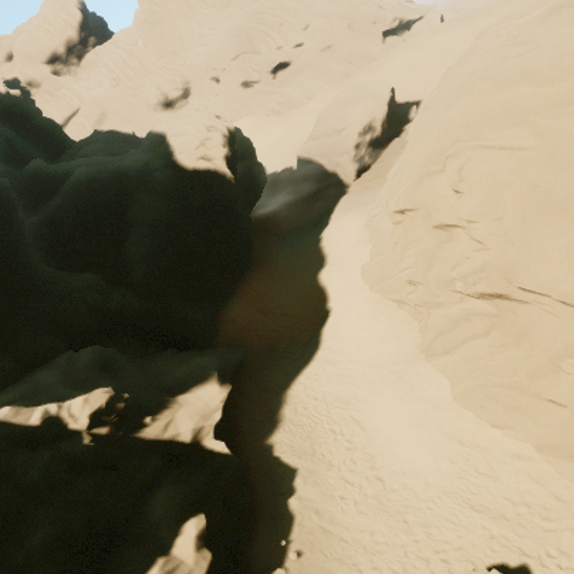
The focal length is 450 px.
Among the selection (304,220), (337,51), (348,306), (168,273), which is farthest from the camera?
(337,51)

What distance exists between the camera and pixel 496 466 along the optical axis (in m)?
16.0

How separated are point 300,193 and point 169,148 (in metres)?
14.8

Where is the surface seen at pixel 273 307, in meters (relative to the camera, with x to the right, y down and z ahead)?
(-1.00, 1.38, 29.66)

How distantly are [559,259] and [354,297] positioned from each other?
13096 mm

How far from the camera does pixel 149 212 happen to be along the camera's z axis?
29.7 meters

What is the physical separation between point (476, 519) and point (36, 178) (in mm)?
35175

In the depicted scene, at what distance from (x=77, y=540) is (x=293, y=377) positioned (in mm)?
13878

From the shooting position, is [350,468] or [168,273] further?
[168,273]

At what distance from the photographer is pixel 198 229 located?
98.0 ft

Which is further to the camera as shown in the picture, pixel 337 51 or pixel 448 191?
pixel 337 51

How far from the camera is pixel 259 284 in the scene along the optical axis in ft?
102

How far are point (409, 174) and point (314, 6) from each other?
56667mm

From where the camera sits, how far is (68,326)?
25162 millimetres

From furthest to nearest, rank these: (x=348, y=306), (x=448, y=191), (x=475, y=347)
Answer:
1. (x=348, y=306)
2. (x=475, y=347)
3. (x=448, y=191)

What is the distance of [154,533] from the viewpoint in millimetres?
14269

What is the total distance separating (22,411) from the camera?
16286 millimetres

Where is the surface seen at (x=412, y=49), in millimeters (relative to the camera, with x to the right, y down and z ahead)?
(13934, -26896, 54144)

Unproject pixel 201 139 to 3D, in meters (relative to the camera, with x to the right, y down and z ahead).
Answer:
(-6.21, -10.36, 32.10)

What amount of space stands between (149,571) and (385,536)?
7895 mm

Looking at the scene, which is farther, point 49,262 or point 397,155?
point 397,155

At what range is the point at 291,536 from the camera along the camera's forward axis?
16411mm

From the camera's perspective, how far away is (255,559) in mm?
15689
